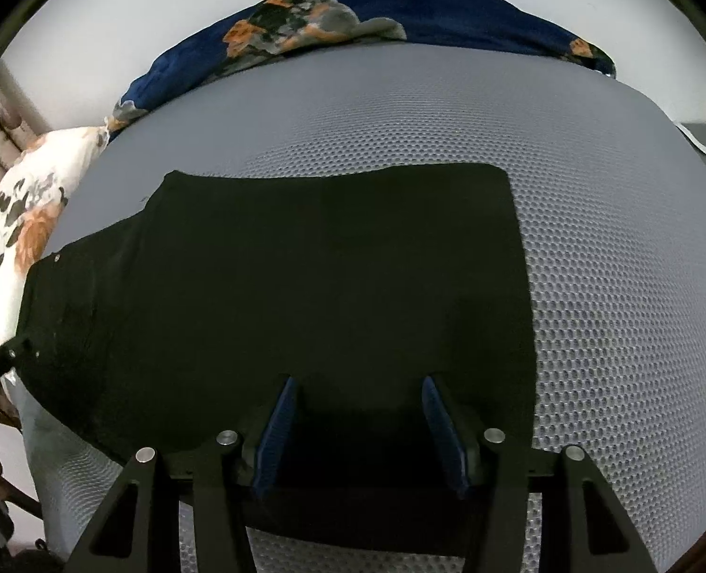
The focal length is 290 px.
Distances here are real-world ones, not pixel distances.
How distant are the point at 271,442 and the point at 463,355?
3.50 inches

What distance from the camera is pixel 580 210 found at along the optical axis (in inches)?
5.90

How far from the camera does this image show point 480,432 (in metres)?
0.07

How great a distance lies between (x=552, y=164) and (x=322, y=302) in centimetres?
19.8

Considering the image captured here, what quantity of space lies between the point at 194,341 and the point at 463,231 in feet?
0.53

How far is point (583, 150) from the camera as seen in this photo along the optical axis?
0.570 feet

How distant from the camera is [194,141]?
0.28m

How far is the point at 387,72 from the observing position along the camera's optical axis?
0.27m

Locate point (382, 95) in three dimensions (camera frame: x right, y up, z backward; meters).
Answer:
(0.028, 0.190, -0.242)

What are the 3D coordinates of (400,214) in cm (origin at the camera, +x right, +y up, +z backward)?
(2.6, 4.0, -15.6)

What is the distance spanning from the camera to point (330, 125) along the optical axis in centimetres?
22.9

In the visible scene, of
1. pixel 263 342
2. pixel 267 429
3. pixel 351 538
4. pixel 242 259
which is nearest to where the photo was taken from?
pixel 267 429

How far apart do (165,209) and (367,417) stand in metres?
0.21

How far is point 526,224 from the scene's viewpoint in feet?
0.51

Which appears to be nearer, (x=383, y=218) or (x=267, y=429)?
(x=267, y=429)

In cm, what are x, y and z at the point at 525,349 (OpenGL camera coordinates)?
(8.2, -2.9, -11.8)

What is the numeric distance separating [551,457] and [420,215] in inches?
5.15

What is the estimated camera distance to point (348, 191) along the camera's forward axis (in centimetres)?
17.2

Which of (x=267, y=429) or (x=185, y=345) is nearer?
(x=267, y=429)

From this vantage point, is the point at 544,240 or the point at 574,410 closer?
the point at 574,410

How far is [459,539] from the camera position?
0.285 ft

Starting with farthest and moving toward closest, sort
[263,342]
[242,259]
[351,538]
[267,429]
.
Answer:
[242,259], [263,342], [351,538], [267,429]

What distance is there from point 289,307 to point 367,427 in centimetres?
7.1
